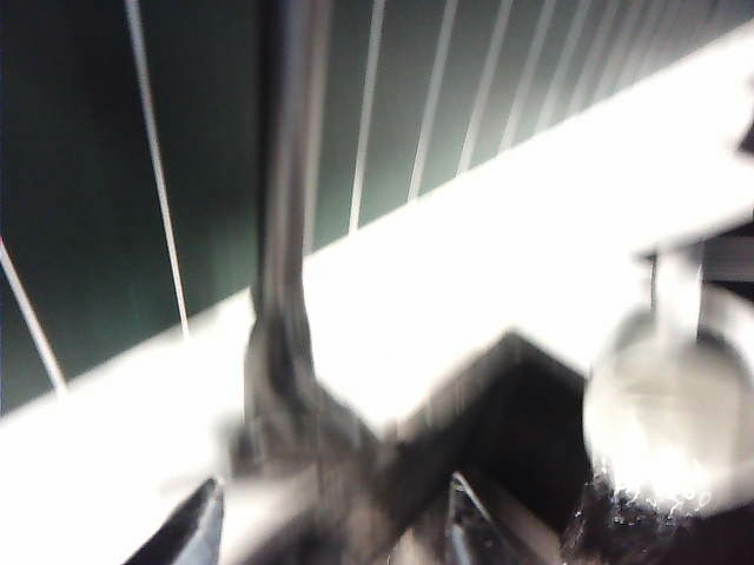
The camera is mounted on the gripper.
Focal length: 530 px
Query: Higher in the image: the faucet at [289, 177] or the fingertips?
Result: The faucet at [289, 177]
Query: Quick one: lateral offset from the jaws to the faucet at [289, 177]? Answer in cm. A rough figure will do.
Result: 3 to the left
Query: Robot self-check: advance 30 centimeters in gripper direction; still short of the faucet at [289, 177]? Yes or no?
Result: No
